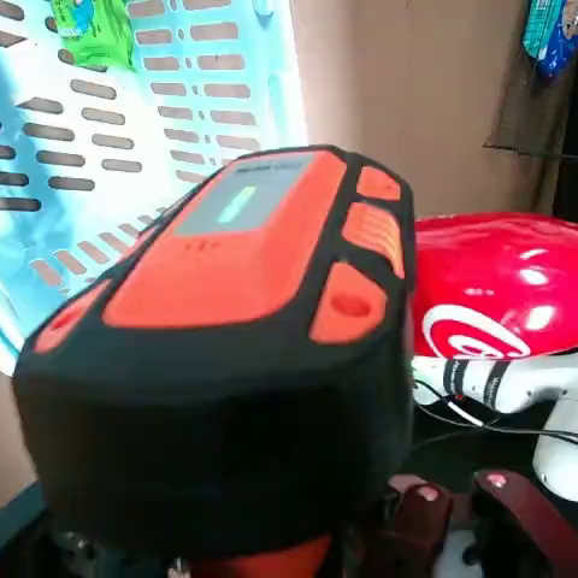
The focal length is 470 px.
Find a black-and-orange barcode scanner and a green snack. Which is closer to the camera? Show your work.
Black-and-orange barcode scanner: pixel (214, 397), depth ≈ 5.5 cm
Green snack: pixel (94, 27), depth ≈ 34.3 cm
Comparison: 5.5 < 34.3
Closer to the camera: black-and-orange barcode scanner
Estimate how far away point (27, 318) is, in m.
0.307
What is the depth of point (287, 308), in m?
0.067
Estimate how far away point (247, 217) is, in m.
0.092
